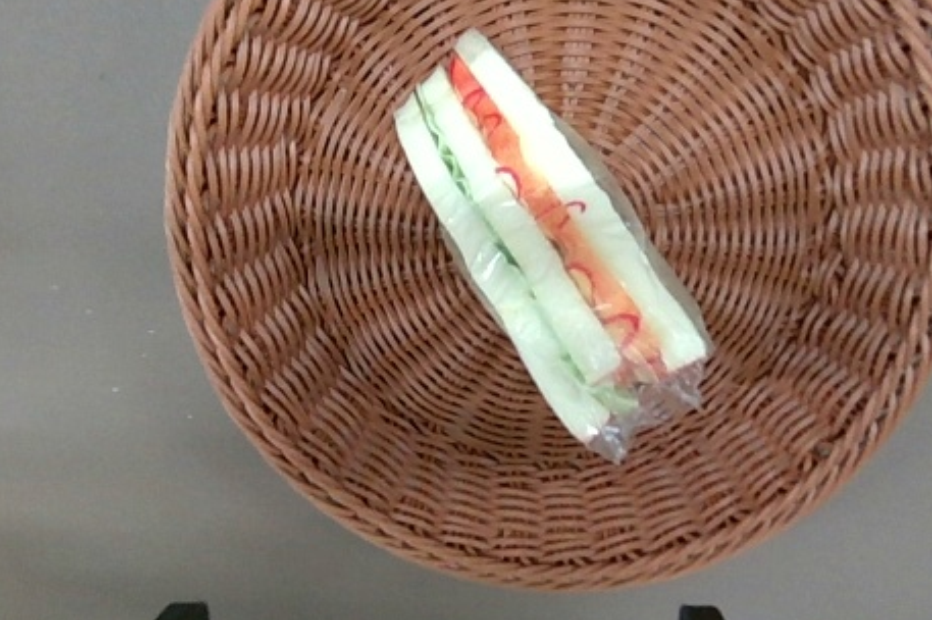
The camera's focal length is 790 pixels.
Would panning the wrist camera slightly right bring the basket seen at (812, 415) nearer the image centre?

yes

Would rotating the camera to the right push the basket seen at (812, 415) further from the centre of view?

no

